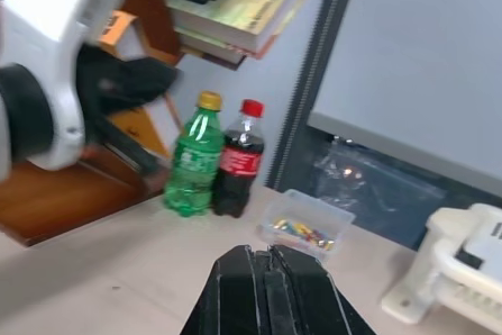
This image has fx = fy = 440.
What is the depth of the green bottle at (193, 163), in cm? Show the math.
Actual size ≈ 16.4 cm
Edge pixels: (182, 216), (210, 91)
Size in pixels = √((210 − 182)² + (216 − 91)²) = 128 px
Depth = focal length × actual size / size in pixels = 440 × 16.4 / 128 = 56.4 cm
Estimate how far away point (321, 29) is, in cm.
83.8
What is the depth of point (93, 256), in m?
0.46
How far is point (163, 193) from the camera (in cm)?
63.5
